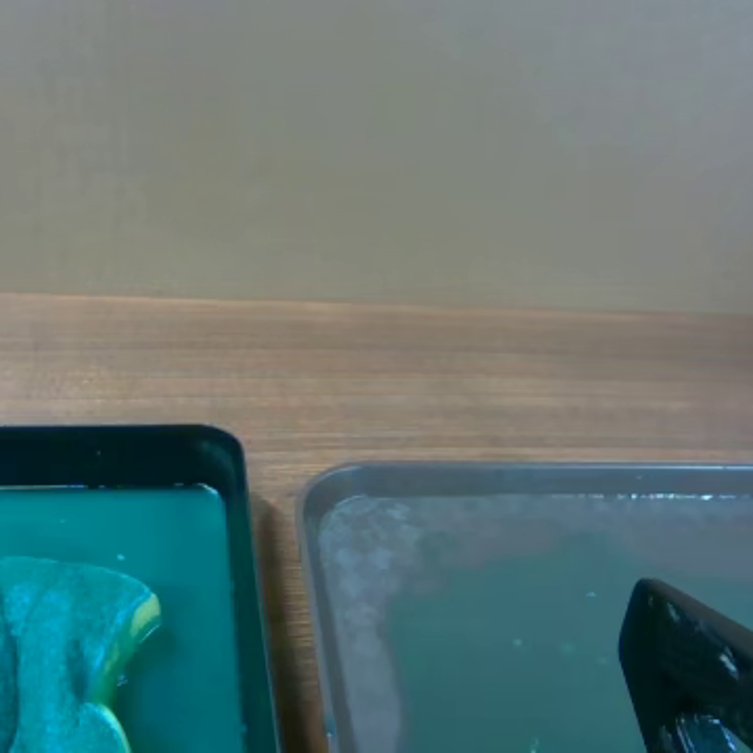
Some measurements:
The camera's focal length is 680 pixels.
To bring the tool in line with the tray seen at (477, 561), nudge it right.
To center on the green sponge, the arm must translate left.
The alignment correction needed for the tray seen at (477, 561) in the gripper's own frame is 9.8 cm to the right and 16.5 cm down.
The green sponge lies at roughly 26.0 cm from the camera.
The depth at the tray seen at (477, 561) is 34.8 cm.
